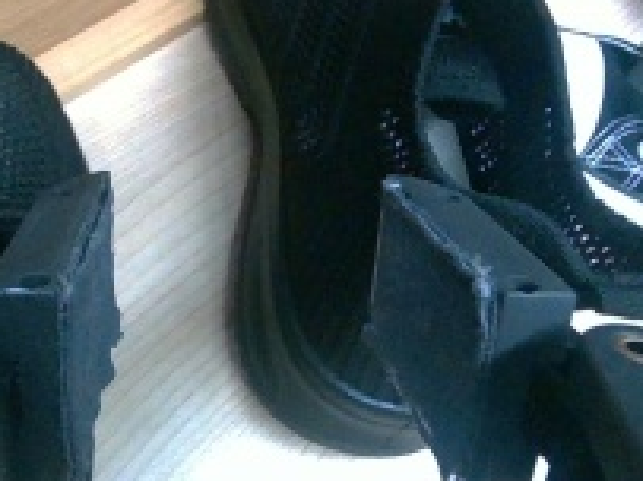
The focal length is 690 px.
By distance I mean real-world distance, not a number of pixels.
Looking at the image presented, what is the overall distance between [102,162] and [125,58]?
0.159 ft

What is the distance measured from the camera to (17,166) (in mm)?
182

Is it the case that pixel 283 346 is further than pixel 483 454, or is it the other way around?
pixel 283 346

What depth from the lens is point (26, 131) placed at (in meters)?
0.191

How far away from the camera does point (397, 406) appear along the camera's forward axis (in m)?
0.206

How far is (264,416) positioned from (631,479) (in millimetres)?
186

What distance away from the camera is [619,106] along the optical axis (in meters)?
0.288

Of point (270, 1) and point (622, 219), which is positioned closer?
point (622, 219)

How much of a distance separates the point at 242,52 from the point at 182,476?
0.157 meters

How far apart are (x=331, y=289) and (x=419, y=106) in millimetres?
56

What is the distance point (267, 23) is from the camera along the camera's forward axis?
0.791 feet

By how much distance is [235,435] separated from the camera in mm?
234

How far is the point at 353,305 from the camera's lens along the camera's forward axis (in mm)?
197

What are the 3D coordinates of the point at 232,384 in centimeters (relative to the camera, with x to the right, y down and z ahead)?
(-3.2, 5.0, 24.1)

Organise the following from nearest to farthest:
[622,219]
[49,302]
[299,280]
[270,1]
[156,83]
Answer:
[49,302], [622,219], [299,280], [270,1], [156,83]

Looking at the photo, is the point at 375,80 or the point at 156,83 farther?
the point at 156,83

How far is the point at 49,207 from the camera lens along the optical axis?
0.091 m

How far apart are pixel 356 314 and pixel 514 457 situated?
111 mm

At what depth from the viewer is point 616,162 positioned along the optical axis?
285 mm

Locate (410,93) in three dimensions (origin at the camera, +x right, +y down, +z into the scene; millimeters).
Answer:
(22, -39, 188)

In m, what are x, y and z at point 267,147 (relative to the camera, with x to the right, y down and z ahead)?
(-0.020, -0.034, 0.250)

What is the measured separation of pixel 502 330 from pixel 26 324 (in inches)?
2.04

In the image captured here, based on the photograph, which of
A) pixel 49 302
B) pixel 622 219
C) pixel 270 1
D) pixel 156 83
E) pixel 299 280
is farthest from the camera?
pixel 156 83
